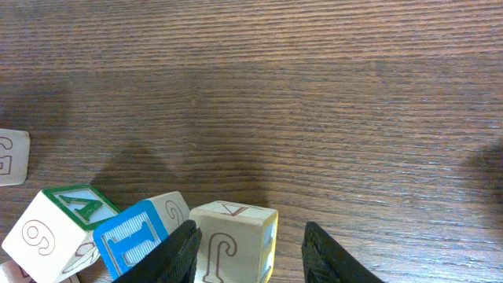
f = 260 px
- Sideways and up-down adjustment to point the claw at the pale block seen at 14,138?
A. 12.8 cm right, then 1.5 cm up
B. 12.8 cm left, then 1.5 cm up
- B.
- I need to center on the blue block seen at 130,235. Shift left or right?
A. left
B. right
- A.
- Along the approach vector, what's the offset from the TCP to the pale block seen at 14,138?
A. 5.2 cm
B. 2.8 cm
C. 9.9 cm
- A.
- Vertical misalignment, gripper frame, to the blue block seen at 130,235: how much and which way?
- 0.6 cm down
